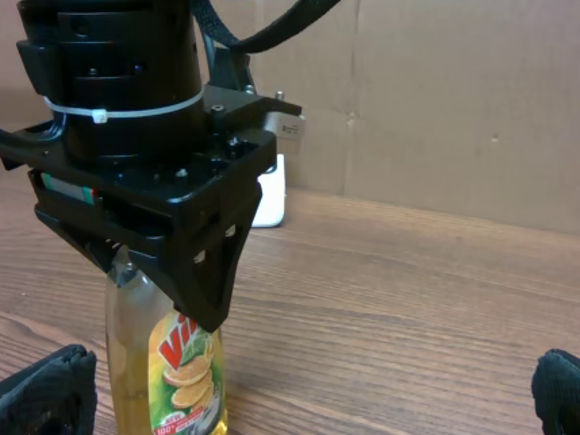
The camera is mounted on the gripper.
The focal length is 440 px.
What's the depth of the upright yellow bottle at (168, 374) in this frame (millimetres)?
It's roughly 226 millimetres from the lens.
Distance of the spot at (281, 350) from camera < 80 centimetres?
Yep
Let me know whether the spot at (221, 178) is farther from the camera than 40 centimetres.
Nope
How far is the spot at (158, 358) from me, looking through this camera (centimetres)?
Roughly 22.2 centimetres from the viewpoint.
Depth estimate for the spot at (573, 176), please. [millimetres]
526 millimetres.
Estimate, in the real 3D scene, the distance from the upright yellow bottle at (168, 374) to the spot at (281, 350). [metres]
approx 0.151 metres
